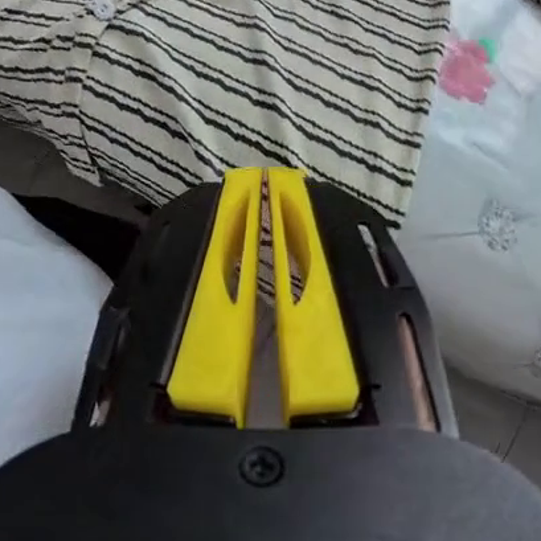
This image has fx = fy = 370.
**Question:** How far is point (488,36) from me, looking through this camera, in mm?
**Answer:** 263

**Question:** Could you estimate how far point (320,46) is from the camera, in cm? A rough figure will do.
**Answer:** 25

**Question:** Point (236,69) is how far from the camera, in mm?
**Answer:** 239

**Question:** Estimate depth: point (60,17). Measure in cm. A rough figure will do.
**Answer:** 24

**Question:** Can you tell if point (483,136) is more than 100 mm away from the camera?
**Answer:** Yes.

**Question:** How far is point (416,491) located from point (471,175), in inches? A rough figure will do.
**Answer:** 10

